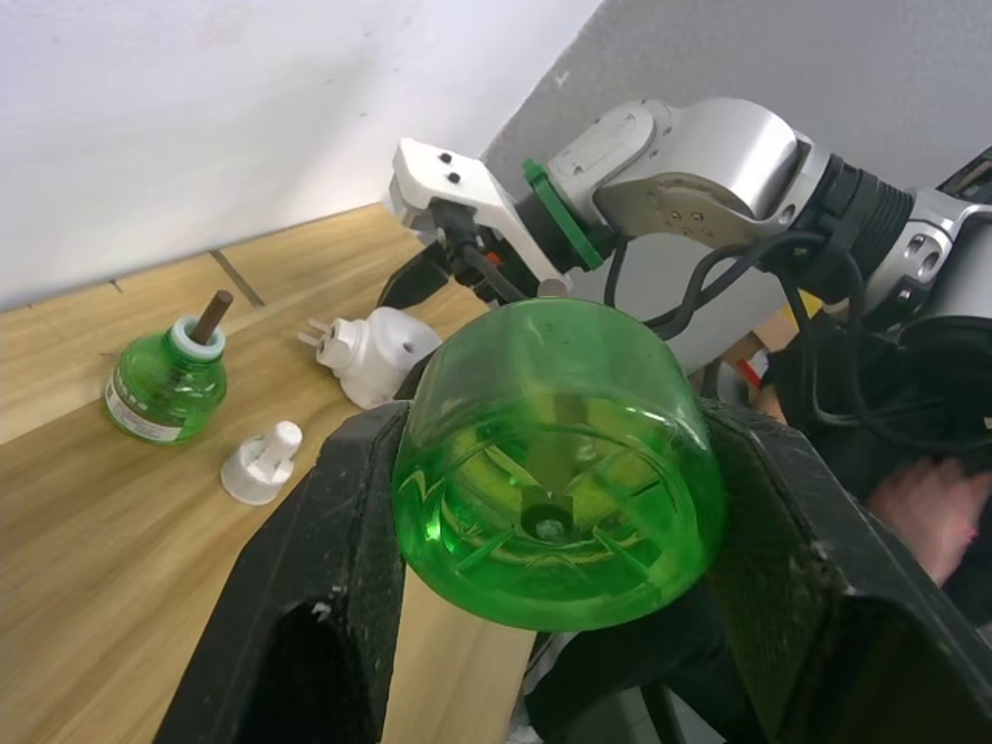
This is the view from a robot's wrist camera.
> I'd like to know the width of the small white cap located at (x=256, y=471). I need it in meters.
From the image, the width of the small white cap located at (x=256, y=471) is estimated at 0.025 m.
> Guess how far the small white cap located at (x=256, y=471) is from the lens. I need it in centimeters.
The small white cap located at (x=256, y=471) appears at a camera distance of 27.9 cm.
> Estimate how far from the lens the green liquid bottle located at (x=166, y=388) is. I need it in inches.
Relative to the camera, the green liquid bottle located at (x=166, y=388) sits at a depth of 10.3 in.
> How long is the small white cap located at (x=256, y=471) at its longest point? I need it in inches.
Physically, the small white cap located at (x=256, y=471) is about 1.7 in in length.
